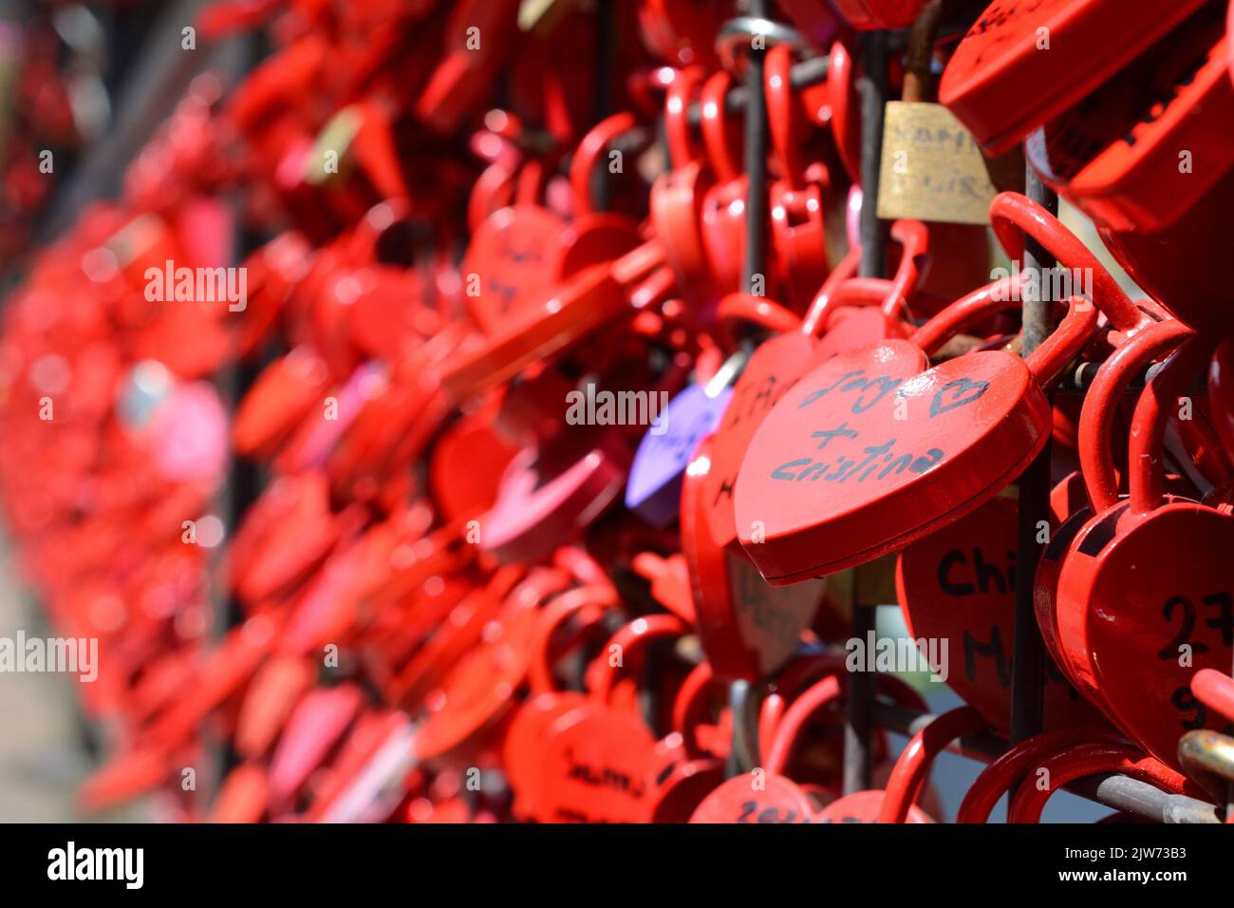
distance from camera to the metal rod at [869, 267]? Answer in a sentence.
I'd say 18.3 in.
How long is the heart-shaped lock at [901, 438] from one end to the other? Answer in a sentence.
I'd guess 3.4 in.
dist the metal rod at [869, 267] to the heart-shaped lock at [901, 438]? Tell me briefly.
Just about 3.9 in.
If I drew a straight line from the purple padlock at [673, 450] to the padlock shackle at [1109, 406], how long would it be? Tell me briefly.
About 6.6 in, straight-line.
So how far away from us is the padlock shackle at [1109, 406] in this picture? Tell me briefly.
About 14.7 in.
